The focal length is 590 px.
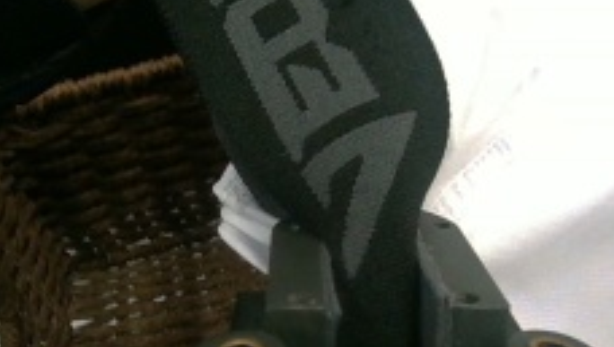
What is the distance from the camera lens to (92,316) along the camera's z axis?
0.313 meters

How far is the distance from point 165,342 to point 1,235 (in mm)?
94

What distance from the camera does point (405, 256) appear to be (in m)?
0.081

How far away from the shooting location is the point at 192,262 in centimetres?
33.5

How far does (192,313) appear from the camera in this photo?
0.306 meters

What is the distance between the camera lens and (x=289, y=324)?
0.232ft

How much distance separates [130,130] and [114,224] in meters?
0.064

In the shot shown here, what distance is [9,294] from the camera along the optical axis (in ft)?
0.808

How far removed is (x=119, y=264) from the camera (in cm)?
34.3

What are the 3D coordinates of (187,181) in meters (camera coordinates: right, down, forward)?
(-0.066, 0.005, 0.324)

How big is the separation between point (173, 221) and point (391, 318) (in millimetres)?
275

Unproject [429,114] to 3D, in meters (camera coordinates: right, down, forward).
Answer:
(0.018, -0.008, 0.085)

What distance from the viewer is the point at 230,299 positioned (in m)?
0.309

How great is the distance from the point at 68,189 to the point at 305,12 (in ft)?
0.844

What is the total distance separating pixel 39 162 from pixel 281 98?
247 millimetres

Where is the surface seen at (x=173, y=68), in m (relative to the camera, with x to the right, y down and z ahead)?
(-0.062, -0.048, 0.279)

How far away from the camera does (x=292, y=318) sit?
0.070 metres

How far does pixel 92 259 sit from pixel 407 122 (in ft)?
0.968
